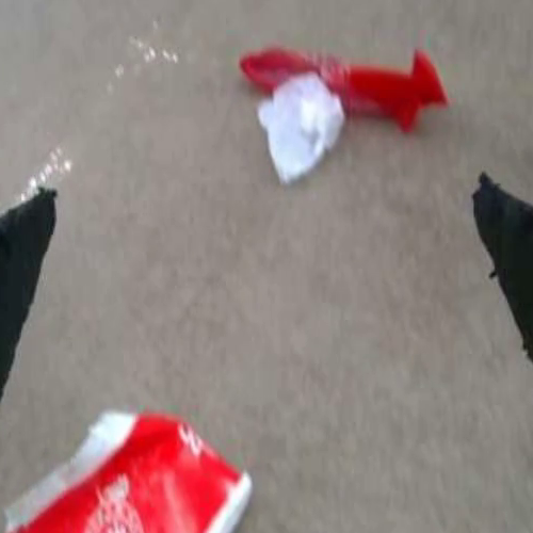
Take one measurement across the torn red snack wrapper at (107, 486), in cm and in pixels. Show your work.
Actual span ≈ 13.2 cm
Edge pixels: (18, 499), (233, 468)
Span in pixels = √((233 − 18)² + (499 − 468)²) = 217 px
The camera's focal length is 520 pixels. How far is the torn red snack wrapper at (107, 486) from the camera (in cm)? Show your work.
Distance from the camera = focal length × actual span ÷ span in pixels = 520 × 13.2 ÷ 217 = 31.6 cm
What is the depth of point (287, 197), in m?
0.493
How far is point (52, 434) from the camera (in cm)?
40.1
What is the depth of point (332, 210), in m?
0.470
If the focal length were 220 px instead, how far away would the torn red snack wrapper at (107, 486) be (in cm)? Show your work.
Distance from the camera = focal length × actual span ÷ span in pixels = 220 × 13.2 ÷ 217 = 13.4 cm
